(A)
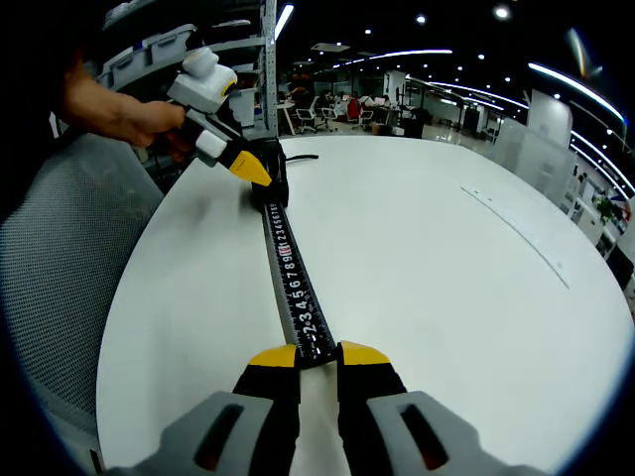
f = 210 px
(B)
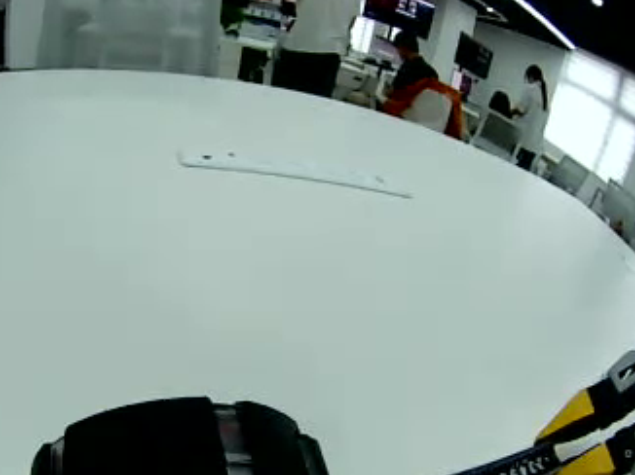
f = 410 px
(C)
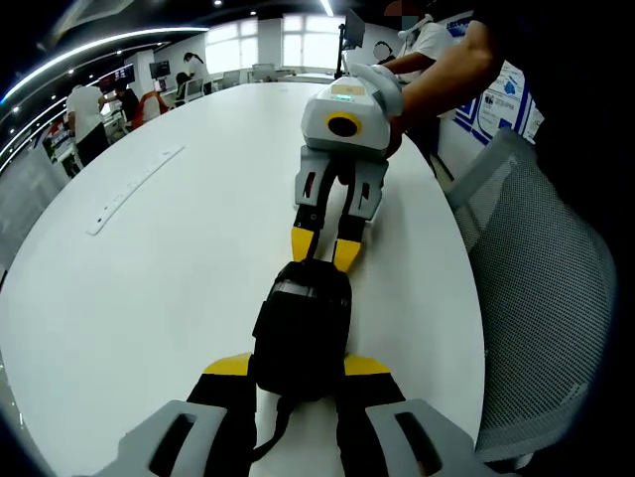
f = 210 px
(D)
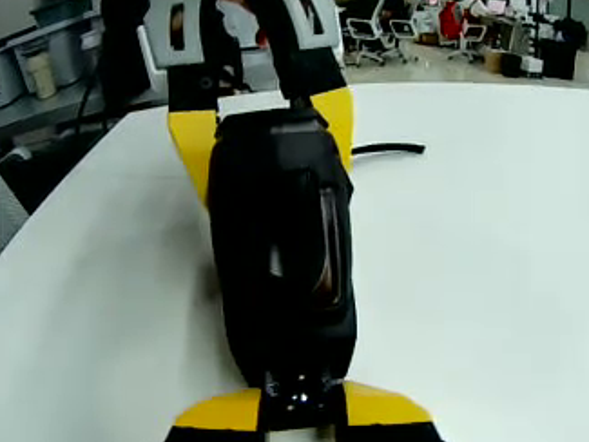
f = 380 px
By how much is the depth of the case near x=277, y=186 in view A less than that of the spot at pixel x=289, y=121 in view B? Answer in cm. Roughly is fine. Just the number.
39
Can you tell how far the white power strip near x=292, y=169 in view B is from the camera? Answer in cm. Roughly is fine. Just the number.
45
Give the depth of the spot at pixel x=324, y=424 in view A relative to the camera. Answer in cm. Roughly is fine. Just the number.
9
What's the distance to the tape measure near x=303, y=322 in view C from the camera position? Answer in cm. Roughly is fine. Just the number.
9
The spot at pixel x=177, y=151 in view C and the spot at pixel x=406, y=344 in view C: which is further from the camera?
spot at pixel x=177, y=151 in view C
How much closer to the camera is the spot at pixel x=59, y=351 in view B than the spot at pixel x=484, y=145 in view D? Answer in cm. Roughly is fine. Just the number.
14
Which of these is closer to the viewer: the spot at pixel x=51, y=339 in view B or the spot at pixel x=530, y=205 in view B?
spot at pixel x=51, y=339 in view B
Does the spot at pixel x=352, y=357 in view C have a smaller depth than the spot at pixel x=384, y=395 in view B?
yes
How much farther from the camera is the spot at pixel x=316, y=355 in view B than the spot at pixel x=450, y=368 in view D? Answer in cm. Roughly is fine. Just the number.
9
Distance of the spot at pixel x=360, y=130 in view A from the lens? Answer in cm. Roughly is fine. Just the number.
420
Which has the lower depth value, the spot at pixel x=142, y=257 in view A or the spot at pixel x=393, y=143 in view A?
spot at pixel x=142, y=257 in view A
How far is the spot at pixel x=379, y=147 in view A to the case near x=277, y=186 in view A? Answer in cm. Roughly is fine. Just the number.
42
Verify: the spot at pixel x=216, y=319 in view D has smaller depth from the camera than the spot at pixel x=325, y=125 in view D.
no
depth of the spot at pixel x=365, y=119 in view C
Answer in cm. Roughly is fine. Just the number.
12
